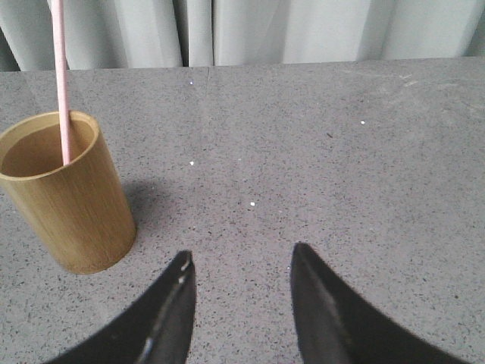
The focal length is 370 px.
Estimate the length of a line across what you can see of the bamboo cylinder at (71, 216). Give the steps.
True span ≈ 14.6 cm
Edges: (35, 115), (92, 272)
Apparent span = √((92 - 35)² + (272 - 115)²) = 167 px
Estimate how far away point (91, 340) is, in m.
0.069
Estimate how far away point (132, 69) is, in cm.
61.6
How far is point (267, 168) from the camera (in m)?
0.442
